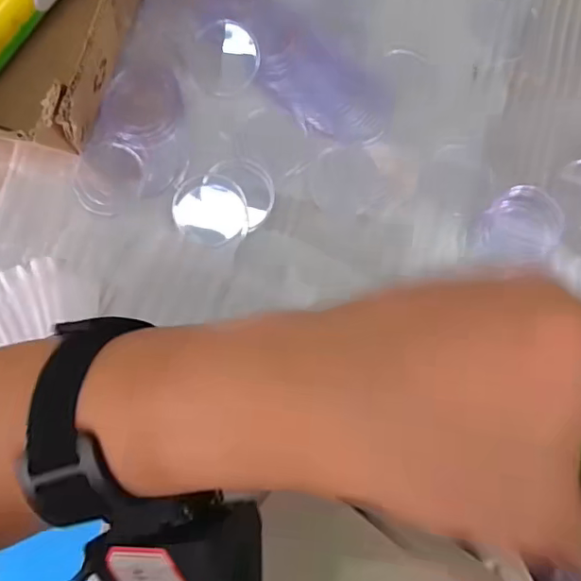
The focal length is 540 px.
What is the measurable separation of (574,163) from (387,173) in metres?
0.12

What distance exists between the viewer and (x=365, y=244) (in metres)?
0.33

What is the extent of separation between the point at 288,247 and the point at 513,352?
0.20m

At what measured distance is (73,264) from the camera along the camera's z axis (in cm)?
31.6

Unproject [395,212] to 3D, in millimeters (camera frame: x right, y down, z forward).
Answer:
(64, -51, 334)

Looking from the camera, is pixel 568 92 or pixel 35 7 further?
pixel 568 92

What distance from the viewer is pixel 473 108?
1.111ft

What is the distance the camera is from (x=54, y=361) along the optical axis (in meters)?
0.20

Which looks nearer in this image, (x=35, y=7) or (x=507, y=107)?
(x=35, y=7)

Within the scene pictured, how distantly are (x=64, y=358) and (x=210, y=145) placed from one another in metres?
0.17

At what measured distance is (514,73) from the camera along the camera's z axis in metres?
0.34

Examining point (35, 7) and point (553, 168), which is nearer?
point (35, 7)

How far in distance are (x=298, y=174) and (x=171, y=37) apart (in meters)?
0.12

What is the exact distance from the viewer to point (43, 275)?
0.30 metres

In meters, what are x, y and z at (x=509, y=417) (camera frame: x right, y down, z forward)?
(0.054, 0.030, 0.140)

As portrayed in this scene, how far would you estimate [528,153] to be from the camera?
34.2 cm

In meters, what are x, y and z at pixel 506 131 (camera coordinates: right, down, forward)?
(0.137, -0.103, 0.341)

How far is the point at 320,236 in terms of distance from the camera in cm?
33.0

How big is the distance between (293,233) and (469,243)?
0.11 meters

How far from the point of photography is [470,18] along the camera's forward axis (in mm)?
336
